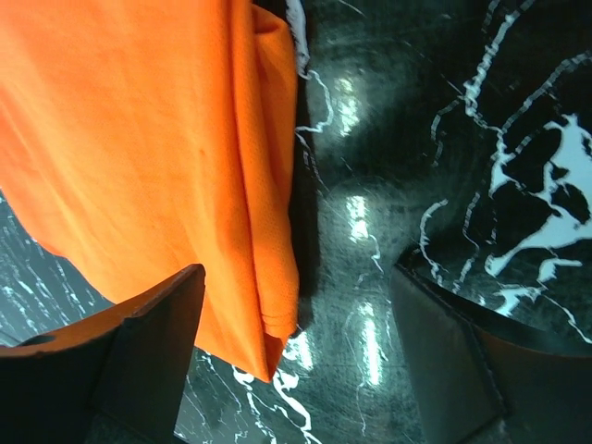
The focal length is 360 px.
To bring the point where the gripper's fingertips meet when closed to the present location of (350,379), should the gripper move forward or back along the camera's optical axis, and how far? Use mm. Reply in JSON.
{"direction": "forward", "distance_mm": 59}

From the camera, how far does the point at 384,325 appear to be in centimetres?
17.3

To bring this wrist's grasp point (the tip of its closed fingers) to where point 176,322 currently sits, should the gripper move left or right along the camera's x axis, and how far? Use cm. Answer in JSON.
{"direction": "left", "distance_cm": 3.7}

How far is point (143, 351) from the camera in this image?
9.1cm

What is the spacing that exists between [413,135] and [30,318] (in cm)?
60.1

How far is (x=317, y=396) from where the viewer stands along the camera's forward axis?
0.23m

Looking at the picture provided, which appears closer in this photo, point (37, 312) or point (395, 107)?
point (395, 107)

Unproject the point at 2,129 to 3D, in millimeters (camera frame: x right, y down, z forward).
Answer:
(-185, -60, 223)

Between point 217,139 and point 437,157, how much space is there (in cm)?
7.9

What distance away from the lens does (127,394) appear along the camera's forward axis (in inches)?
3.25

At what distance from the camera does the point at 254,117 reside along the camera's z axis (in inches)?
4.96

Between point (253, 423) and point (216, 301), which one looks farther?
point (253, 423)

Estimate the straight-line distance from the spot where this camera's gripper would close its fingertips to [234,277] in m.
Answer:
0.03

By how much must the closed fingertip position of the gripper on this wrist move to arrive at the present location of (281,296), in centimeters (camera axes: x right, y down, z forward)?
(-0.7, 1.3, 1.8)

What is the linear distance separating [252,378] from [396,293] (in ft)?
0.56

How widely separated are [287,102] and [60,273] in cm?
34.0

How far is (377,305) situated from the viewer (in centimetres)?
16.9

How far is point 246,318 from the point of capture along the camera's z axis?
0.579ft

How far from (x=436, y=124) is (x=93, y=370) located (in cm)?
11.5

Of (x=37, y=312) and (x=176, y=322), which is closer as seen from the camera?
(x=176, y=322)

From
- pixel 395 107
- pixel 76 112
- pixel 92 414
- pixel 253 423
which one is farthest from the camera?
pixel 253 423

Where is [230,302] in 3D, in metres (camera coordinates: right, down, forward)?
(-0.034, 0.038, 0.178)

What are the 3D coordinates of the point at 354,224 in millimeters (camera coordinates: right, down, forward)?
(23, -1, 153)

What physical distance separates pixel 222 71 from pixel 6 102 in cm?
16.7

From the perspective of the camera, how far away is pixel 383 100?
0.400ft

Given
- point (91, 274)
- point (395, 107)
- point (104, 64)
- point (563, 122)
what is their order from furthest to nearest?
point (91, 274)
point (104, 64)
point (395, 107)
point (563, 122)

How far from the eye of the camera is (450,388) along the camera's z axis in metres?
0.09
